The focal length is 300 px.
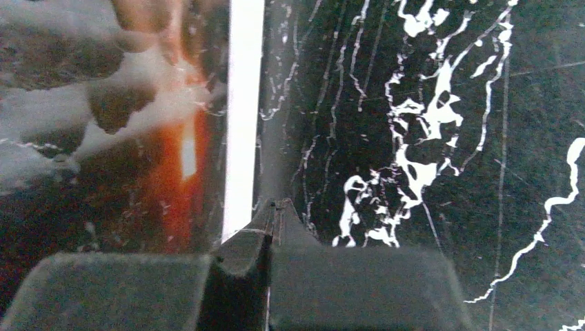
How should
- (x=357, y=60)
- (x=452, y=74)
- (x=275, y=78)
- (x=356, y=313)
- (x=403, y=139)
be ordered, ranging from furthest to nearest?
(x=275, y=78), (x=357, y=60), (x=403, y=139), (x=452, y=74), (x=356, y=313)

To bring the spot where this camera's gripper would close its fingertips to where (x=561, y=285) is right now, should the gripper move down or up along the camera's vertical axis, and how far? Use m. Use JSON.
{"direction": "down", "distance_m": 0.030}

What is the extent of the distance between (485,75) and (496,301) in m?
0.107

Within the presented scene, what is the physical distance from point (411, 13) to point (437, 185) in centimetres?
9.5

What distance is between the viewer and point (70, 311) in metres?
0.030

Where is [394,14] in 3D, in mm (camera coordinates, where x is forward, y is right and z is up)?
(172, 59, 89)

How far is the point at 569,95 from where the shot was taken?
0.369 ft

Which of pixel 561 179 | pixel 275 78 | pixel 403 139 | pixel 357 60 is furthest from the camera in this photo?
pixel 275 78

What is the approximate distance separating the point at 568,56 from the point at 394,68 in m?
0.079

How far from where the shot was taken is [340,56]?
212 mm

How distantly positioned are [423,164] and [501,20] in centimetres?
7.5

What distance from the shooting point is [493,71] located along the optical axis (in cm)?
13.3

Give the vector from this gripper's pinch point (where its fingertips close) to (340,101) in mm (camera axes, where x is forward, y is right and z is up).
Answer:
(68, 42, 67)

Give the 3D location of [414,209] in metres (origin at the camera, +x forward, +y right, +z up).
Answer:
(0.174, 0.071, -0.024)

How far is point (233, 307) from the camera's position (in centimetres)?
5.7

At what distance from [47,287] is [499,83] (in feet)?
0.532

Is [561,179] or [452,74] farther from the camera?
[452,74]

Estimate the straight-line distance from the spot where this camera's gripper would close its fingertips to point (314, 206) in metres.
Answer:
0.111

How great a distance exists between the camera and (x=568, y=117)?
0.372 feet

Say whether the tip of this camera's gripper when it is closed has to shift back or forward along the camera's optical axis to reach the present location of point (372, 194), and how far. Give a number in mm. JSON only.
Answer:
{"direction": "forward", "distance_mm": 50}

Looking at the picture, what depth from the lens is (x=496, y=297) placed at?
5.54 inches

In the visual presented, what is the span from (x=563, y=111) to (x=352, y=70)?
11.9 cm

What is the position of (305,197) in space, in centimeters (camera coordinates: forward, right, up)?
(26.4, 1.1, -2.6)

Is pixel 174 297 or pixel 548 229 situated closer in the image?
pixel 174 297

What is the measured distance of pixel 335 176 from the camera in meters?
0.229

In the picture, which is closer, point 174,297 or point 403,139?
point 174,297

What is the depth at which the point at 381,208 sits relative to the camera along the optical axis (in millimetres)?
195
